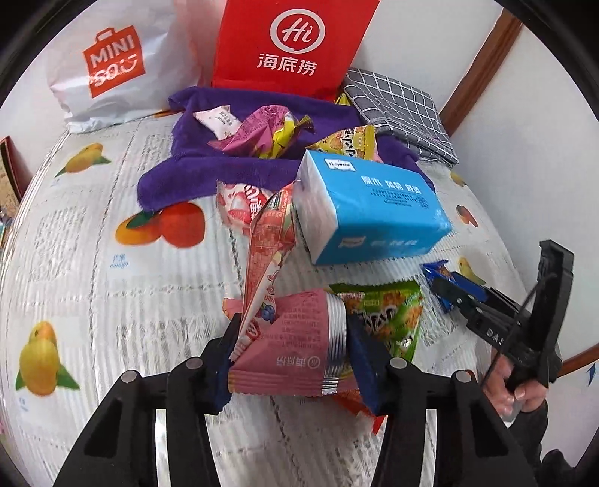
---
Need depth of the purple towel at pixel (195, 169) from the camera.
7.0 in.
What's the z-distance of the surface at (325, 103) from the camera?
13.3 in.
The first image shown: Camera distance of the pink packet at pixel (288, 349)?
3.5 in.
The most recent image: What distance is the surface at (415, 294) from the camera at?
6.0 in.
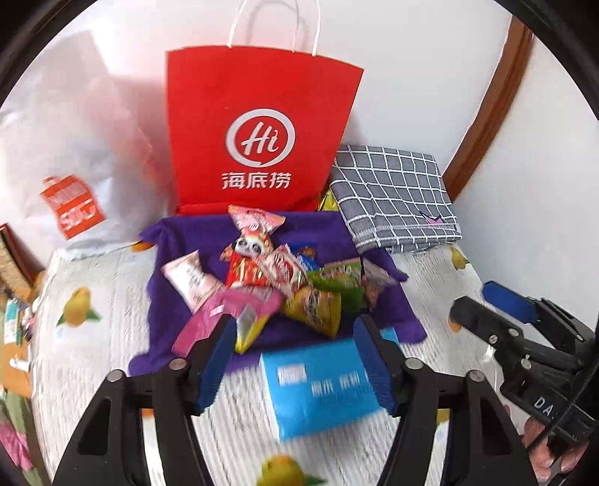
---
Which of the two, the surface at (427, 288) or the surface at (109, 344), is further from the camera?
The surface at (427, 288).
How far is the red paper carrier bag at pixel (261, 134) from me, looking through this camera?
9.8 in.
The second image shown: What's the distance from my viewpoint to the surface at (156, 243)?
11.7 in.
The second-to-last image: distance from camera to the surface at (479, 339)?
8.3 in.
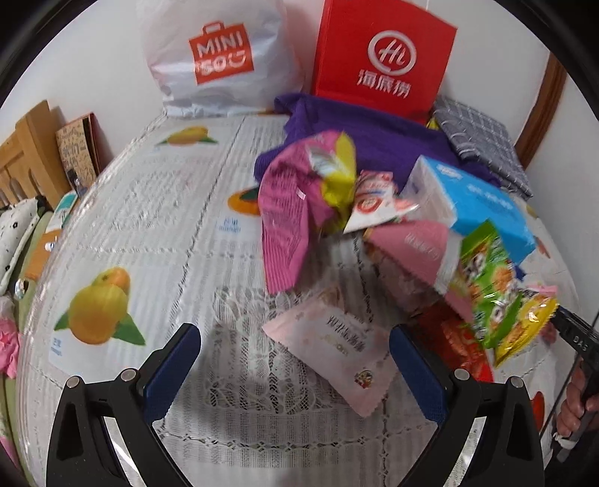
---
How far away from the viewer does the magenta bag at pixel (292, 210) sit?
4.9 in.
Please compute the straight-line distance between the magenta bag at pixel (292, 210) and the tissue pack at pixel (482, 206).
6.6 in.
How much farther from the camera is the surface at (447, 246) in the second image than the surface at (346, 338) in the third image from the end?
14.4 in.
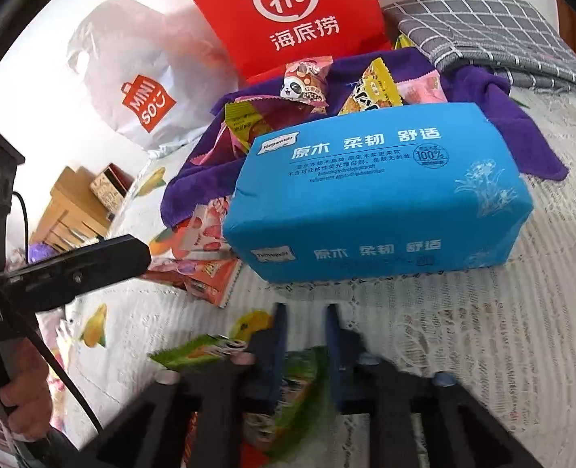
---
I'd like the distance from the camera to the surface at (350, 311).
5.2 in.
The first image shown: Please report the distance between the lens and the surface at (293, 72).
11.3 in.
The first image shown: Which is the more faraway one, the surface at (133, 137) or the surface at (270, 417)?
The surface at (133, 137).
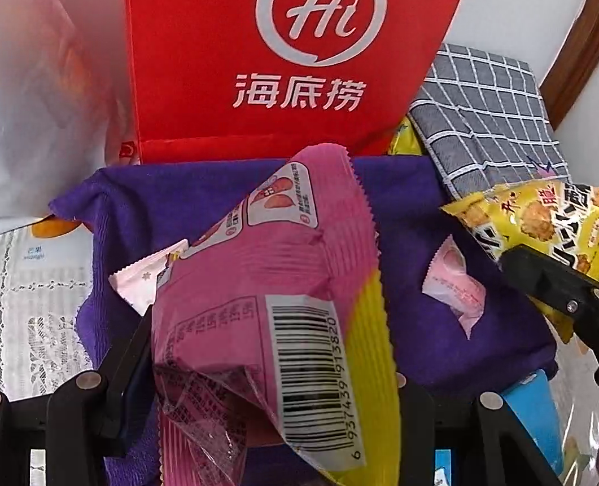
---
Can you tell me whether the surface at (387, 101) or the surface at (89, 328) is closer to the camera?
The surface at (89, 328).
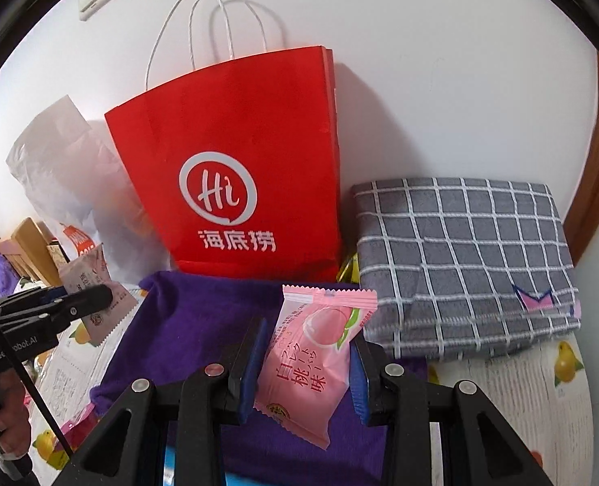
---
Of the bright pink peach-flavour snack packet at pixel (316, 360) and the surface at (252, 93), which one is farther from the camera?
The surface at (252, 93).
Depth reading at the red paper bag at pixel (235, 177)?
8.6 in.
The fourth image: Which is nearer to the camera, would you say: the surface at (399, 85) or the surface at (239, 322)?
The surface at (239, 322).
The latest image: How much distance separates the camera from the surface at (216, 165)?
8.3 in.
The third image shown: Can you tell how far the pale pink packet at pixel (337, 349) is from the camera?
4.4 in.
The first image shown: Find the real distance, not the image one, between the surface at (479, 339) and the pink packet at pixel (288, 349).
10.9 in.
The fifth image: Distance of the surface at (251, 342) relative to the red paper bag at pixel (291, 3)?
7.2 in.
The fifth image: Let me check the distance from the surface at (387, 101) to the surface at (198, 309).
9.6 in.
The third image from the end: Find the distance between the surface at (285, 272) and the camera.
5.8 in.
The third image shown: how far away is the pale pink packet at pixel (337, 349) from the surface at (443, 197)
5.6 in.
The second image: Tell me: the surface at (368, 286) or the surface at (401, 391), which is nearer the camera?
The surface at (401, 391).
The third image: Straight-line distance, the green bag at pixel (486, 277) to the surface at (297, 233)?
5.1 in.
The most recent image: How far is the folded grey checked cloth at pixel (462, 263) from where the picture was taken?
9.6 in.
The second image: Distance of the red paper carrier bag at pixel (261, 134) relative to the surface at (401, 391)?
11.1 in.
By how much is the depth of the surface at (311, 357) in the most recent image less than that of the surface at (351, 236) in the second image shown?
10.2 in.
